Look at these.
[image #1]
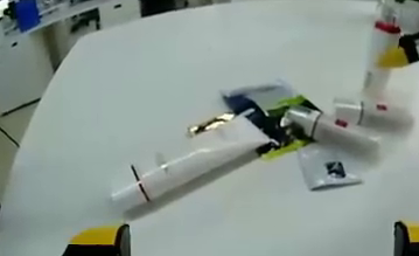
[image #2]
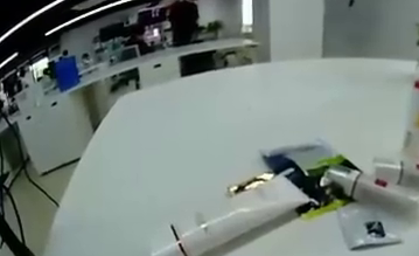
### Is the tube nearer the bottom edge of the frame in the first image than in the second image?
no

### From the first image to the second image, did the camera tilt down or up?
up

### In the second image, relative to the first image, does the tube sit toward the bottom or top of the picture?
bottom

